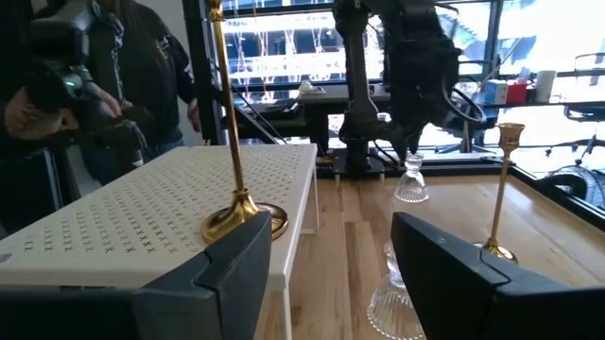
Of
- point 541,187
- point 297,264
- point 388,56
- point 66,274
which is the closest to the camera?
point 66,274

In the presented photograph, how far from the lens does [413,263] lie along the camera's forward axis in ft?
0.293

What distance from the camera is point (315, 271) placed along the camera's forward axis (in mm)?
430

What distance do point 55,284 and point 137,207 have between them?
0.320ft

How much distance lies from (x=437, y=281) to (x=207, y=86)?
28.59 inches

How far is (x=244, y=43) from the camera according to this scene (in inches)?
133.51

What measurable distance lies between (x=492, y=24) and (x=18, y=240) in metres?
3.960

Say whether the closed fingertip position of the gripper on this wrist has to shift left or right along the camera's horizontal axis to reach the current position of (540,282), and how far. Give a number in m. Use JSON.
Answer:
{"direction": "right", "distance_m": 0.036}

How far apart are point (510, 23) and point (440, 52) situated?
3556mm

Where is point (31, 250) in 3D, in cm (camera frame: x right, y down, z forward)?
(-20.2, 5.8, 22.2)

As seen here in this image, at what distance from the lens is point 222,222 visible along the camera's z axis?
0.228 m

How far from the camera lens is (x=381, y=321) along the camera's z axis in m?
0.340

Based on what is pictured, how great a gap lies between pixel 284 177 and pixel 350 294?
17.2cm

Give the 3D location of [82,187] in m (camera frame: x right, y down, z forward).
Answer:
(-1.904, 0.134, 2.570)

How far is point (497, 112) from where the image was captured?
2758mm

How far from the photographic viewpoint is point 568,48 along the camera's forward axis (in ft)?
10.271

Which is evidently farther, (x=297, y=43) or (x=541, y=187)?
(x=297, y=43)

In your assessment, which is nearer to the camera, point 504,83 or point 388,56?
point 388,56

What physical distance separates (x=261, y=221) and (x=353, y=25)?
2.212ft

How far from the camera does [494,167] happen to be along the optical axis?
2.428ft

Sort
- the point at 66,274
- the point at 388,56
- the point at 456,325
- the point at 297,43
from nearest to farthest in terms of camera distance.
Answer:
the point at 456,325 → the point at 66,274 → the point at 388,56 → the point at 297,43

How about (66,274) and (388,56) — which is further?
(388,56)

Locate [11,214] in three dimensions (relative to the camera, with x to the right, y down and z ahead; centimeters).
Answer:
(-213.8, 31.2, 219.5)

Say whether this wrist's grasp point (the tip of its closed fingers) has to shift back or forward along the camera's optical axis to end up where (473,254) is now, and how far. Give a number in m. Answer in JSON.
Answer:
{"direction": "back", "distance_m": 0.036}

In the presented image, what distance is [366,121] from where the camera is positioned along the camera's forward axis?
697 mm

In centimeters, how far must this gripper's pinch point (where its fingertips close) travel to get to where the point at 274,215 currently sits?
13.9

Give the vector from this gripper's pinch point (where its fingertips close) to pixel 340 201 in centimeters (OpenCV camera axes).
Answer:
(5.7, 4.4, 53.1)
